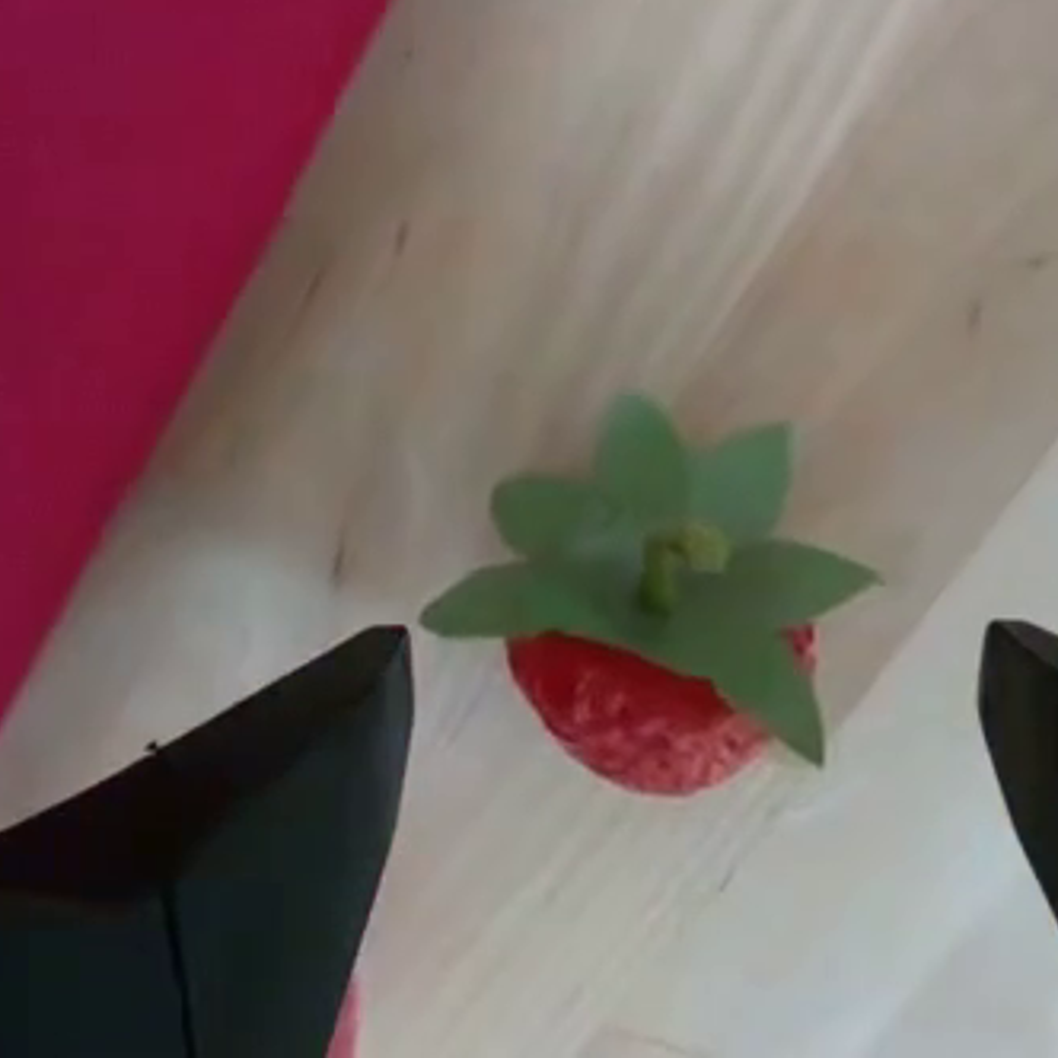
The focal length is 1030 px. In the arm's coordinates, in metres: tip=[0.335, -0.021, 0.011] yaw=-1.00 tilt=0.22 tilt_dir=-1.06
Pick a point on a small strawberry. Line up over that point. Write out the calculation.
Small strawberry: at (648, 610)
Spot straight below the gripper: (693, 664)
Offset right in the image ≈ -0.006 m
Offset up in the image ≈ 0.009 m
Image right, in the arm's axes = (cos(yaw), sin(yaw)) = (cos(-1.00), sin(-1.00)) = (0.540, -0.841)
Image up, in the arm's axes = (-sin(yaw), cos(yaw)) = (0.841, 0.540)
Move = offset right × image right + offset up × image up = -0.006 × (0.540, -0.841) + 0.009 × (0.841, 0.540) = (0.004, 0.010) m
Target = tip + move = (0.335, -0.021) + (0.004, 0.010) = (0.339, -0.011) m
Distance to move = √(0.004² + 0.010²) = 0.011 m
Lined up before moving (within 0.02 m)? 0.011 < 0.02, so yes
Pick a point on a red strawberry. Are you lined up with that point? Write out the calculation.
Red strawberry: at (642, 721)
Spot straight below the gripper: (693, 664)
Offset right in the image ≈ -0.008 m
Offset up in the image ≈ -0.001 m
Image right, in the arm's axes = (cos(yaw), sin(yaw)) = (cos(-1.00), sin(-1.00)) = (0.540, -0.841)
Image up, in the arm's axes = (-sin(yaw), cos(yaw)) = (0.841, 0.540)
Move = offset right × image right + offset up × image up = -0.008 × (0.540, -0.841) + (-0.001) × (0.841, 0.540) = (-0.005, 0.006) m
Target = tip + move = (0.335, -0.021) + (-0.005, 0.006) = (0.330, -0.015) m
Distance to move = √((-0.005)² + 0.006²) = 0.008 m
Lined up (within 0.02 m)? 0.008 < 0.02, so yes
